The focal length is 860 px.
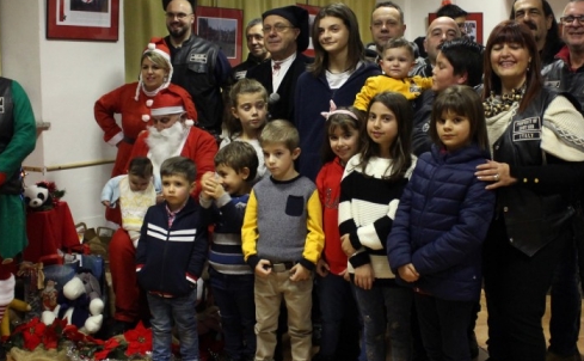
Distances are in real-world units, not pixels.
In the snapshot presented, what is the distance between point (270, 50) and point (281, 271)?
1.22m

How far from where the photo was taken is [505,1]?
7.49 m

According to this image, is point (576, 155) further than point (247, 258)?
No

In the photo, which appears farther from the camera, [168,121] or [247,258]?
[168,121]

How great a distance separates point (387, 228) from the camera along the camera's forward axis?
123 inches

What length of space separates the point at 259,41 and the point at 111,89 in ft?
3.67

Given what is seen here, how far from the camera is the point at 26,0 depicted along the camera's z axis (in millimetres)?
5271

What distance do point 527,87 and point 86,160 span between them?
10.9ft

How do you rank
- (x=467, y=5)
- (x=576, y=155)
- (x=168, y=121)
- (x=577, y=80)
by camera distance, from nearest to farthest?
(x=576, y=155)
(x=577, y=80)
(x=168, y=121)
(x=467, y=5)

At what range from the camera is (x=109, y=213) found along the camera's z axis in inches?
178

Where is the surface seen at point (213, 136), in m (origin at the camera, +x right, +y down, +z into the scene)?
(-0.40, -0.22, 4.41)

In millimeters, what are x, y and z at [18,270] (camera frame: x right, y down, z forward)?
(-1394, 461, 4453)

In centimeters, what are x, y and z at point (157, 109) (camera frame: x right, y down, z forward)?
(-67, -35, 431)

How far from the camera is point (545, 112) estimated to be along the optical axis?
2882mm

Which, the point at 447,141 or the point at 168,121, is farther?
the point at 168,121

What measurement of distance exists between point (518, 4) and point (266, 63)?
1.29m

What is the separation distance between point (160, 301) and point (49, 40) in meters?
2.17

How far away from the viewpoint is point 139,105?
4.74 m

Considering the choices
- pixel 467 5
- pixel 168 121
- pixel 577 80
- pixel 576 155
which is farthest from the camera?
pixel 467 5

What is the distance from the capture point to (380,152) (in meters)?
3.27

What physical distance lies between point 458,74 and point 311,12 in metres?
4.22

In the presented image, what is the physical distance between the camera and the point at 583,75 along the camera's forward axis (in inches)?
137

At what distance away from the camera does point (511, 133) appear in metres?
2.95
